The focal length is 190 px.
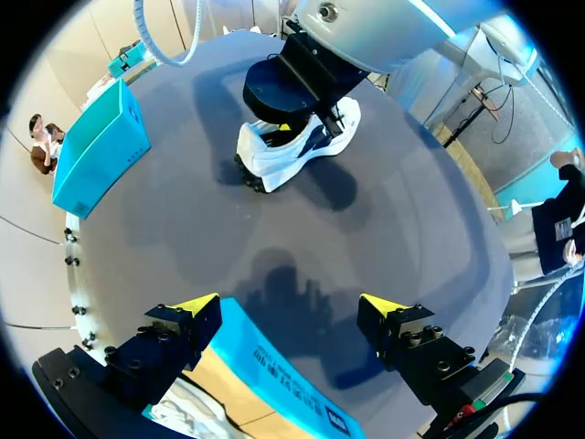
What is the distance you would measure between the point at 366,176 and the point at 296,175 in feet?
0.456

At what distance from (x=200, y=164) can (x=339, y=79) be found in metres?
0.319

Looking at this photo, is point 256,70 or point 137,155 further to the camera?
point 137,155

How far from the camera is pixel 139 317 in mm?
257

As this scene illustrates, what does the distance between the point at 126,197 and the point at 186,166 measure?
176 millimetres

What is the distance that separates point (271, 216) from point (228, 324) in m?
0.184

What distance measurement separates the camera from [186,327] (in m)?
0.065

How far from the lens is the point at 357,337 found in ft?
0.879

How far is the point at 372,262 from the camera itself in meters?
0.305

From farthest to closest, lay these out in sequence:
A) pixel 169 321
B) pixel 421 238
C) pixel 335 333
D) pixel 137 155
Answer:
pixel 137 155
pixel 421 238
pixel 335 333
pixel 169 321

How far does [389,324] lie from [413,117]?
0.592m

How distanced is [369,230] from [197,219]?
1.002ft

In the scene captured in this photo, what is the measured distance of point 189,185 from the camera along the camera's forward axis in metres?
0.336

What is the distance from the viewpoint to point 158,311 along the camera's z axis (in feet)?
0.218

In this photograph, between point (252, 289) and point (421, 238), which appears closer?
point (252, 289)

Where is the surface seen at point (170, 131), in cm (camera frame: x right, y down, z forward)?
(-30.6, -23.5, 38.0)

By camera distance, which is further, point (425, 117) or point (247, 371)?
point (425, 117)

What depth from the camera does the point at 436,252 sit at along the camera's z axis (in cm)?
31.2

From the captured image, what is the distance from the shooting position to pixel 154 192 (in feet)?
1.086

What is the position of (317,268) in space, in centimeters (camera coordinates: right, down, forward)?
(4.2, 7.1, 30.1)

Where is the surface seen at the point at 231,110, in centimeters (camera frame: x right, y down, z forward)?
(-14.5, -27.6, 39.7)

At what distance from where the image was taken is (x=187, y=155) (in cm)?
35.7

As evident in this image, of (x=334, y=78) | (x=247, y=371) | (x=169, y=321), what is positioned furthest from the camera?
(x=247, y=371)
